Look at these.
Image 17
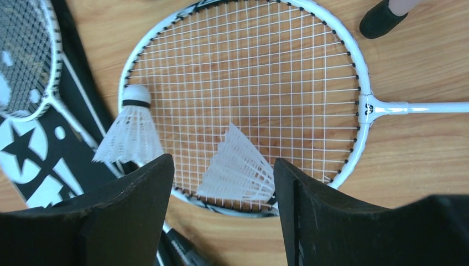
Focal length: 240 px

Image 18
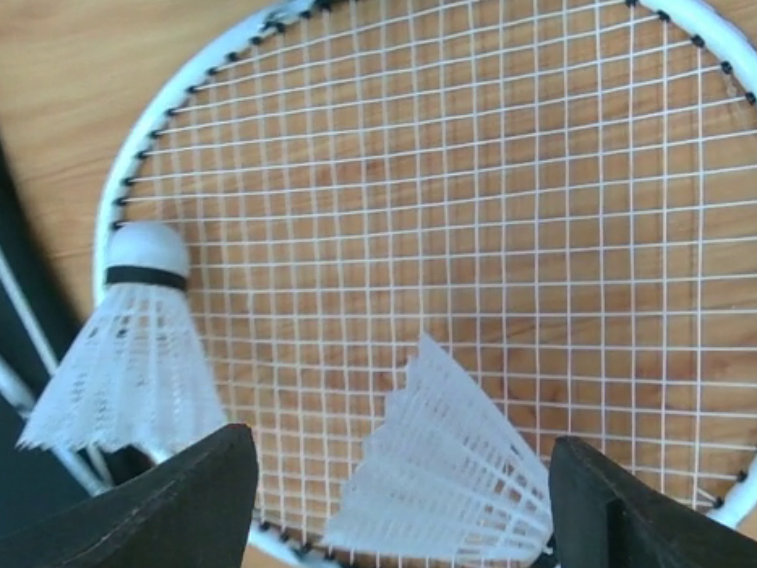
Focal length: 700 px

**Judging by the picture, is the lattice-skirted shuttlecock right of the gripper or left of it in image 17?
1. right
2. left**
2

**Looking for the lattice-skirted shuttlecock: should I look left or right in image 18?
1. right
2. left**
2

